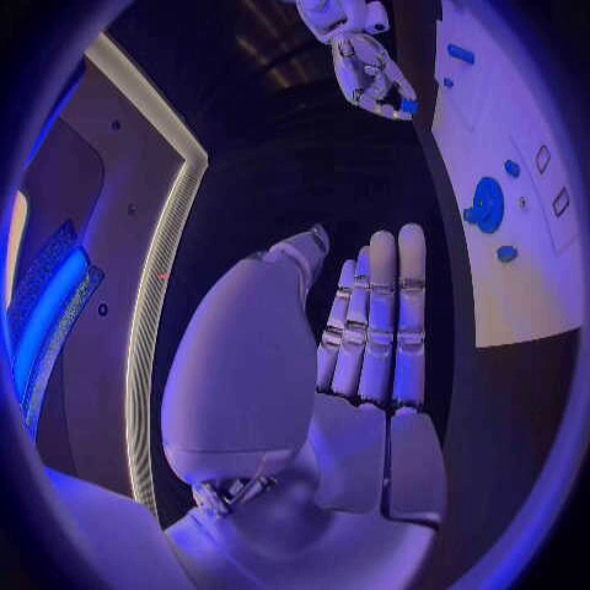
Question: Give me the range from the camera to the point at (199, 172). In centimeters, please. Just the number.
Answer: 133.1

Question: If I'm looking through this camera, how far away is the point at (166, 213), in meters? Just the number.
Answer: 1.110

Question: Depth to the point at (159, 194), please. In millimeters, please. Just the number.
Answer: 1030

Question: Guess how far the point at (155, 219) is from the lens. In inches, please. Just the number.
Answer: 40.6

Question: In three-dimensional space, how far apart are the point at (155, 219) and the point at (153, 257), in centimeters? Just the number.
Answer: 25.5

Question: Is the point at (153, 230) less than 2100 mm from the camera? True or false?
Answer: true

